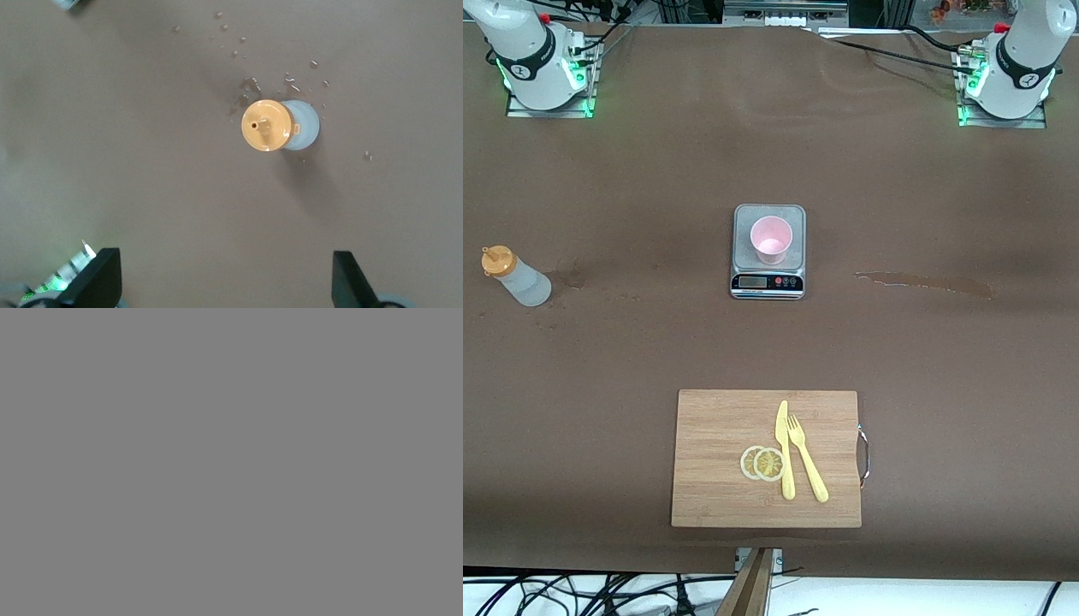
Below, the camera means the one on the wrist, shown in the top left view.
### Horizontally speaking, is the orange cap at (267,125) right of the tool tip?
yes

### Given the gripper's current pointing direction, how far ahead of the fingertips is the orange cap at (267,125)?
19.7 centimeters

